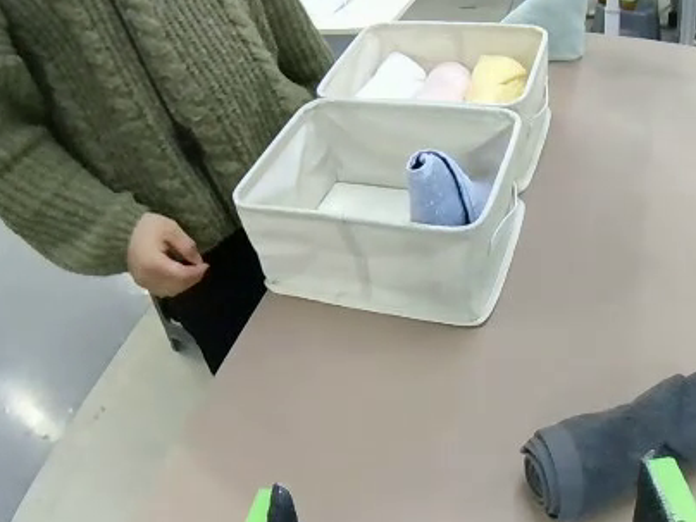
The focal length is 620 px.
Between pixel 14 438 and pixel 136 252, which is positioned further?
pixel 14 438

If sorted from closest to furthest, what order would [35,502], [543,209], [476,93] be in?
1. [543,209]
2. [476,93]
3. [35,502]

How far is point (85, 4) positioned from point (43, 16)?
0.05 m

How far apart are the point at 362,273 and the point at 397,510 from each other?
0.25m

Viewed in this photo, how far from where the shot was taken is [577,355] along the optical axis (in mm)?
602

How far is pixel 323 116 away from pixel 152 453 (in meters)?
1.22

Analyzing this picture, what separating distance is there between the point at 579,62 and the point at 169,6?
710mm

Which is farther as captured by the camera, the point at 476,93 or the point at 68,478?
the point at 68,478

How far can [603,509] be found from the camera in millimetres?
483

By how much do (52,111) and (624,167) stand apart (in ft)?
2.37

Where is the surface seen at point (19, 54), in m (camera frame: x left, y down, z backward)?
(0.351, -0.224, -0.580)

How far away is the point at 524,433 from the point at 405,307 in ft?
0.63

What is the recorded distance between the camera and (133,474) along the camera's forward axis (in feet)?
5.24

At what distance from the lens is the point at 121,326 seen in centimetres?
205.4

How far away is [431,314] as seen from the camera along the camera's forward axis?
66.3 cm

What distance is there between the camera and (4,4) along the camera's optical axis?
0.54 metres

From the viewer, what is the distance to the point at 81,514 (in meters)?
1.53

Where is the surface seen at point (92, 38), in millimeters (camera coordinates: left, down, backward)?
(271, -236, -595)

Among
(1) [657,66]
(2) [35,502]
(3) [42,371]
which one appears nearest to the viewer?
(1) [657,66]

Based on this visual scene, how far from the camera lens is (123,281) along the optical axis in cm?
222.5

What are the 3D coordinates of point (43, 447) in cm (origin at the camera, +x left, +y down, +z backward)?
(96.5, 56.1, -174.3)

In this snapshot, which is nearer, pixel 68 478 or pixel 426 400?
pixel 426 400

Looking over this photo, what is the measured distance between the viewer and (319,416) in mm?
614
